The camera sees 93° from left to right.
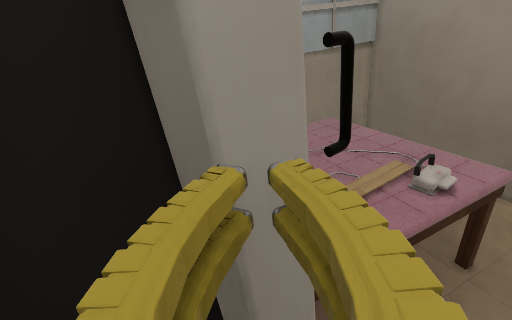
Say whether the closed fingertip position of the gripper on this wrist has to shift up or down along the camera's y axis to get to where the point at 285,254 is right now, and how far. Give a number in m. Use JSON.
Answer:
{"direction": "down", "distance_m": 0.101}

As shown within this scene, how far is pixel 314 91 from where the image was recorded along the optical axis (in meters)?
3.002

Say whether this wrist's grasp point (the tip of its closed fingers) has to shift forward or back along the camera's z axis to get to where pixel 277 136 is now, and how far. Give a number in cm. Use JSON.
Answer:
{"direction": "forward", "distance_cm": 10.5}

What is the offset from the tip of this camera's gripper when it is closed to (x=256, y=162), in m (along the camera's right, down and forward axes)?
(-0.002, -0.020, 0.099)

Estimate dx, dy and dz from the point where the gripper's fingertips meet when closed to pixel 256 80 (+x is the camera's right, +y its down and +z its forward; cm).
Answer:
(-0.2, -9.3, 7.1)

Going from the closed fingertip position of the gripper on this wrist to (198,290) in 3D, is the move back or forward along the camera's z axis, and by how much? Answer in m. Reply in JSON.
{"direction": "back", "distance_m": 0.042}

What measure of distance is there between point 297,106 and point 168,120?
0.558 ft

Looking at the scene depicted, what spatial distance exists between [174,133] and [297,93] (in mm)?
166

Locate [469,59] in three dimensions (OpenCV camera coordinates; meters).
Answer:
(1.951, -0.918, 2.227)

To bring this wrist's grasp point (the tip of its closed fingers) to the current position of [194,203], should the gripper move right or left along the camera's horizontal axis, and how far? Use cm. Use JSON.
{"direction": "left", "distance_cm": 3.0}

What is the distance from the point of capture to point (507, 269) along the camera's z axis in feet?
5.561

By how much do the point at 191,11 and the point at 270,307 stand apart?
1.163 ft

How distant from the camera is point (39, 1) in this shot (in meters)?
0.283

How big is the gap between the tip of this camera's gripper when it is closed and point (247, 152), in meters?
0.095

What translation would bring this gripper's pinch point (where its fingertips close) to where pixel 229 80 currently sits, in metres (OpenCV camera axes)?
(-0.025, -0.088, 0.057)

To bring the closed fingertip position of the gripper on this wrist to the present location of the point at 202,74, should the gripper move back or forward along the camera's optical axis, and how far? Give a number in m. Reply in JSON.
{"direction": "forward", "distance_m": 0.045}

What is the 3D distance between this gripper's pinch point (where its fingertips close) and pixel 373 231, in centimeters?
7.4

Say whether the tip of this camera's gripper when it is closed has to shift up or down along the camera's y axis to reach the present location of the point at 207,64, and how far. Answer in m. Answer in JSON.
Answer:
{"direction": "up", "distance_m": 0.096}

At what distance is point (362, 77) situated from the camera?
323.0 cm

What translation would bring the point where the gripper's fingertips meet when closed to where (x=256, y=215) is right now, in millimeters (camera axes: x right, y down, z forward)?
(-2, 38, 122)
